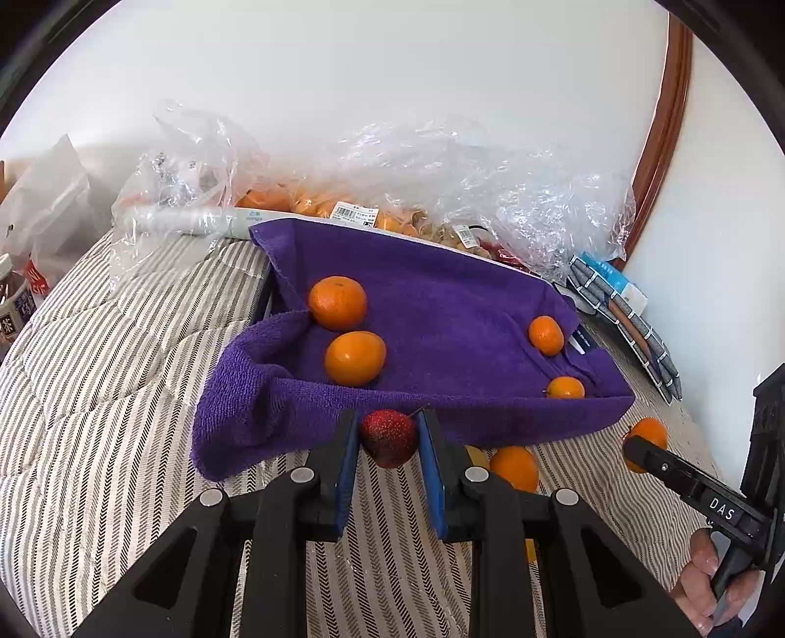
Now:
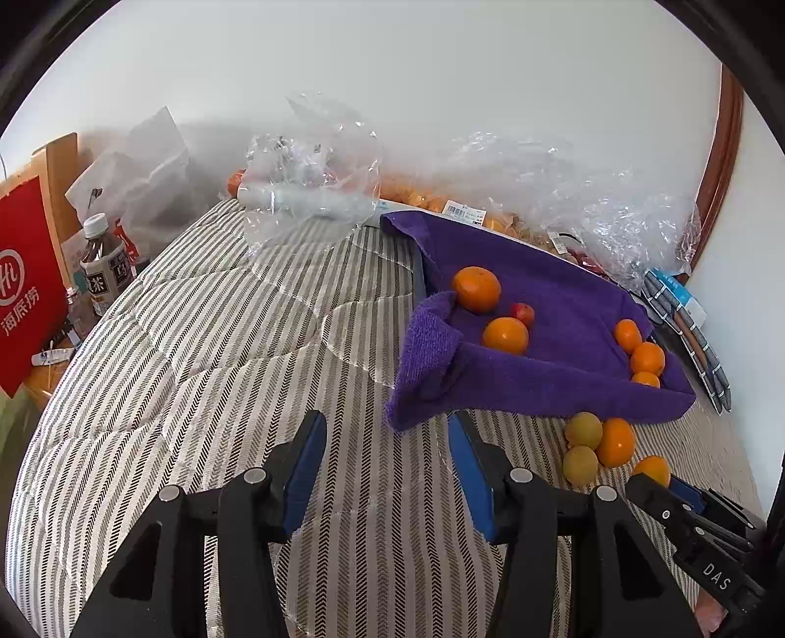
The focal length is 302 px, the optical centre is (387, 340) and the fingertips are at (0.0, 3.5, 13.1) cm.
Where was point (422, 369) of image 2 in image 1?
[217, 418]
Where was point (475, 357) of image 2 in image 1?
[289, 396]
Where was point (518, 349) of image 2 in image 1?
[366, 373]
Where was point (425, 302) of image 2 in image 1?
[242, 333]
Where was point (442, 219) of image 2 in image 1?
[319, 224]
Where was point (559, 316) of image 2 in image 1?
[455, 321]
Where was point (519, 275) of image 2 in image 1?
[412, 277]
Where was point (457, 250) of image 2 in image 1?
[330, 258]
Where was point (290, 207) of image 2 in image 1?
[152, 233]
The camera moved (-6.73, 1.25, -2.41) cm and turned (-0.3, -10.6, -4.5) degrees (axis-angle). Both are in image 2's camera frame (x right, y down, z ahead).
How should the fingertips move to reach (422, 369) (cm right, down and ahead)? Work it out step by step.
Same point in image 1: (217, 418)
Lens distortion: too large to triangulate
Depth ≈ 14.1 cm
Right of the camera = (x - centre x) * depth / focal length = (422 - 387) * 14.1 / 302 = 1.6 cm
Down from the camera = (y - centre y) * depth / focal length = (369 - 340) * 14.1 / 302 = 1.4 cm
Offset = (right, down, depth) - fingertips = (1.6, 1.4, 14.1) - (0.0, 3.5, 13.1) = (1.6, -2.1, 1.0) cm
If I closed now, would that point be between the fingertips? no
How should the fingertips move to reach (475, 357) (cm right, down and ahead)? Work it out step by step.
Same point in image 1: (289, 396)
Lens distortion: small
Without the rotation = (289, 396) rotated by (0.3, 10.6, 4.5) degrees = (344, 387)
Parallax in x = 344 - 475 = -131 px
Pixels from centre = 344 - 387 = -43 px
Depth = (focal length * move right - pixels from centre * move ahead) / parallax = (302 * (-6.73) - (-43) * (-2.41)) / (-131) = (-2032.46 - 103.63) / (-131) = -2136.09 / (-131) = 16.3 cm
Right of the camera ≈ 4.9 cm
Down from the camera ≈ 0.9 cm
Offset = (right, down, depth) - fingertips = (4.9, 0.9, 16.3) - (0.0, 3.5, 13.1) = (4.9, -2.6, 3.2) cm
If I closed now, would that point be between the fingertips? no
